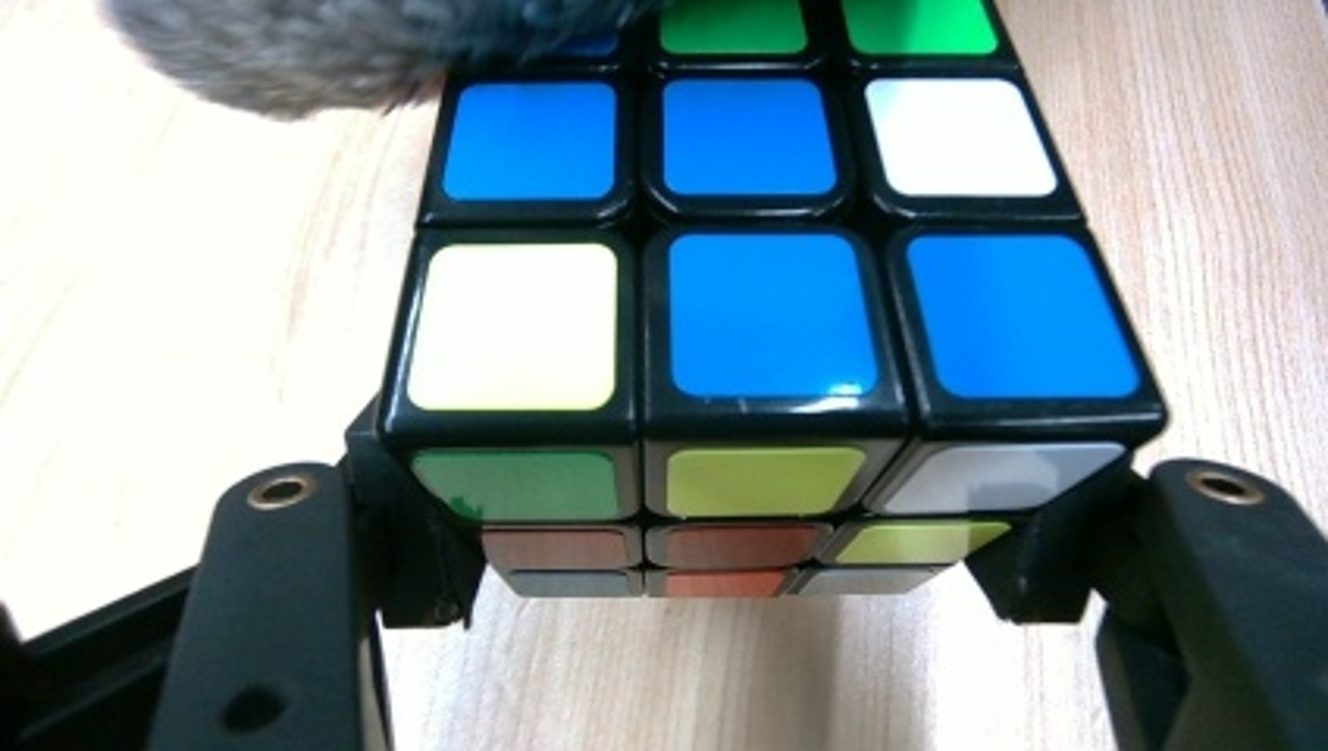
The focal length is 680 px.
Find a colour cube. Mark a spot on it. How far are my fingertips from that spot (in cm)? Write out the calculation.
Where the fingertips would meet: at (724, 387), depth ≈ 11.2 cm
Colour cube: at (768, 367), depth ≈ 6.3 cm
Forward = object depth - fingertip depth = 6.3 - 11.2 = -4.9 cm
Right of the fingertips ≈ 0.0 cm
Down from the fingertips ≈ -0.3 cm
Total distance = √(forward² + right² + down²) = √((-4.9)² + 0.0² + (-0.3)²) = 4.9 cm
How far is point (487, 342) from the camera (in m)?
0.065
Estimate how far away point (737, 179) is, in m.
0.073
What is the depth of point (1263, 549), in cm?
6.1
